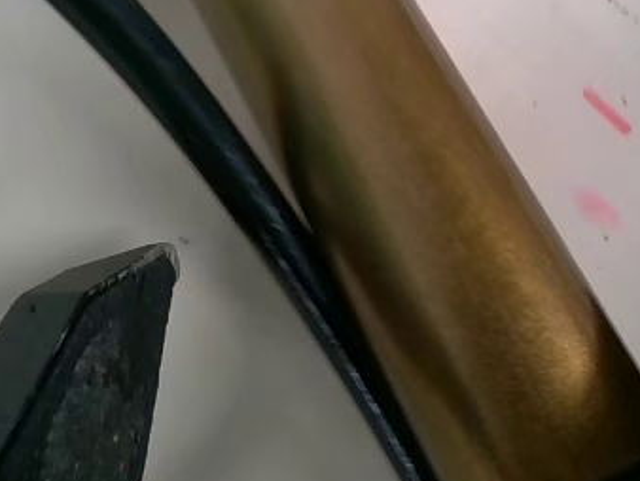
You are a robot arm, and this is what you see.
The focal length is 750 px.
**Question:** What distance separates the spot at x=218, y=309 from the camera?
**Answer:** 102 millimetres

**Question:** What distance separates the spot at x=385, y=6 from the camera?
**Answer:** 93 millimetres

**Question:** What distance separates the spot at x=247, y=23 from the camera?
**Answer:** 95 millimetres

**Question:** What distance separates the spot at x=89, y=237 from the camera?
**Answer:** 104 millimetres

**Question:** What distance separates the spot at x=428, y=82 from the camera?
**Answer:** 96 millimetres

